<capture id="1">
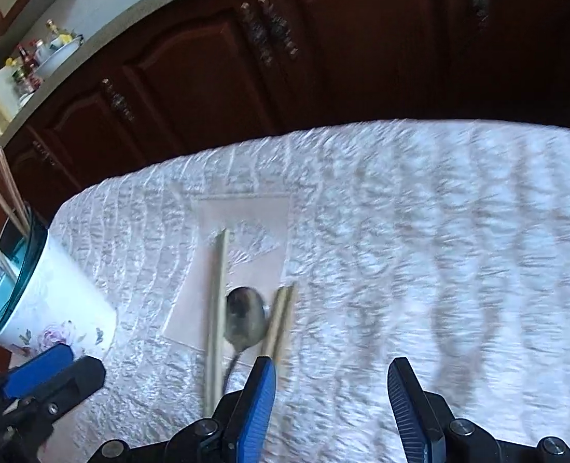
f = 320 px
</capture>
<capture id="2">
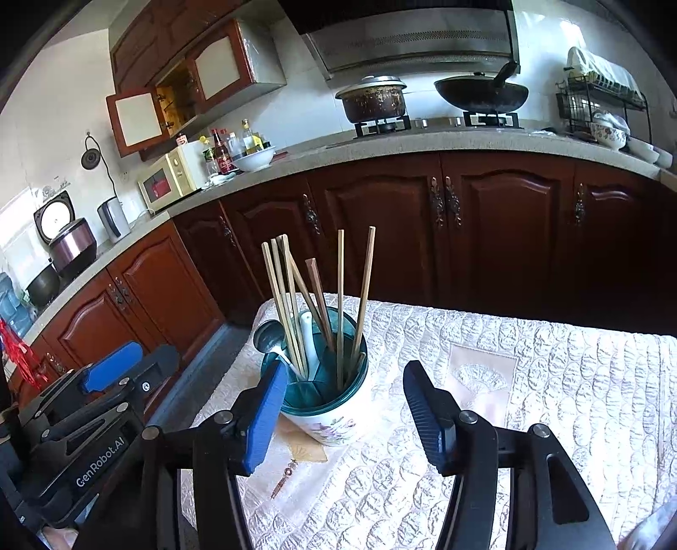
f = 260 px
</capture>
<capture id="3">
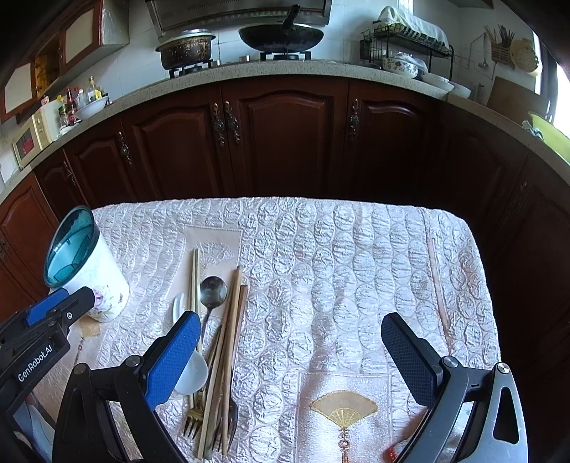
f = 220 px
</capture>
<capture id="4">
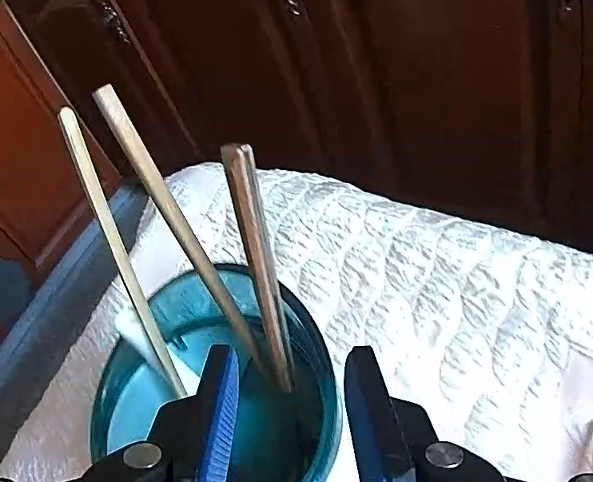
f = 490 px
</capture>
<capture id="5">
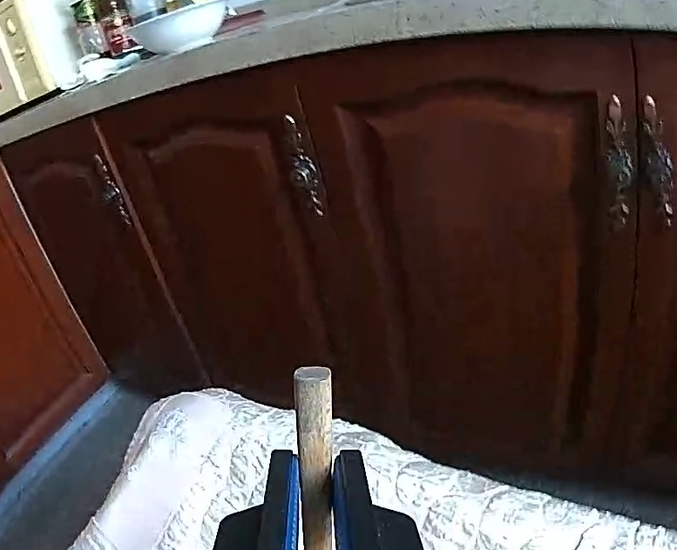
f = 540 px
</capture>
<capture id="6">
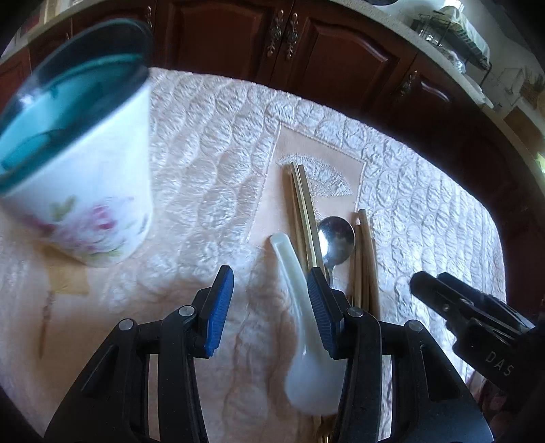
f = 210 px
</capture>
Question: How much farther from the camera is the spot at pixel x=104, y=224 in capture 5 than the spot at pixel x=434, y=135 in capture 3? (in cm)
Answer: 34.3 centimetres.

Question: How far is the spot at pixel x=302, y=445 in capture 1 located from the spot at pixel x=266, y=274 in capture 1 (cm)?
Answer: 12.3 centimetres.

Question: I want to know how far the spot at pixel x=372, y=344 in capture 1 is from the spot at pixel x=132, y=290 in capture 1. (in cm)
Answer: 23.7 centimetres.

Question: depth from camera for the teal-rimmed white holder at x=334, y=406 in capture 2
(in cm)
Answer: 22.1 centimetres.

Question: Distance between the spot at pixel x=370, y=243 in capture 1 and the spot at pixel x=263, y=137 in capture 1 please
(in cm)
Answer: 61.3 centimetres.

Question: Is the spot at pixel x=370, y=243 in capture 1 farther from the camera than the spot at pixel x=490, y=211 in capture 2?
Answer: No.

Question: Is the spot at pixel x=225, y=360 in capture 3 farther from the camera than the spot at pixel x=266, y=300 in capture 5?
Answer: No.

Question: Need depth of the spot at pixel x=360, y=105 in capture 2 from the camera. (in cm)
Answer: 66.3 centimetres.

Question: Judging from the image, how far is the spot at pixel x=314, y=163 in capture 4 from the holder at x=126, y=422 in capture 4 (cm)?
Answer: 79.0 centimetres.

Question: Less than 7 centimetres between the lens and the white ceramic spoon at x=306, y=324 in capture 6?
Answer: No.

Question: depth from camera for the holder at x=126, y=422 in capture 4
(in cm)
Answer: 21.8 centimetres.

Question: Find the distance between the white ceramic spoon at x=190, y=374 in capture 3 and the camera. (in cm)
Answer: 19.6 centimetres.

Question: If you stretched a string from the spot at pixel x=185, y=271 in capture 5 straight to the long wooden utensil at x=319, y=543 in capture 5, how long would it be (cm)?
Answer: 86.6 centimetres.

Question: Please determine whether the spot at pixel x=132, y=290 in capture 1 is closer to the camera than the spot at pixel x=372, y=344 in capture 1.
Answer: No.

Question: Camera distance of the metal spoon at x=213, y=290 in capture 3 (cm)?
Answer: 26.5 centimetres.

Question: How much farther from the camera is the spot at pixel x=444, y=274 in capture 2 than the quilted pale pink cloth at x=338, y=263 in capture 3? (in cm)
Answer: 48.0 centimetres.

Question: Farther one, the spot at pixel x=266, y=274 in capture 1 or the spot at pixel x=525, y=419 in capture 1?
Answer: The spot at pixel x=266, y=274 in capture 1.

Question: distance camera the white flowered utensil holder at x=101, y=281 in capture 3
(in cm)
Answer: 20.9 centimetres.

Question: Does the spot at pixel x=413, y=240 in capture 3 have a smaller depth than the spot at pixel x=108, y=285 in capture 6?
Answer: No.

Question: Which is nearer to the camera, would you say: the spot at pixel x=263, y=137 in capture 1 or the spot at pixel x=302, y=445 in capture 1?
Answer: The spot at pixel x=302, y=445 in capture 1.

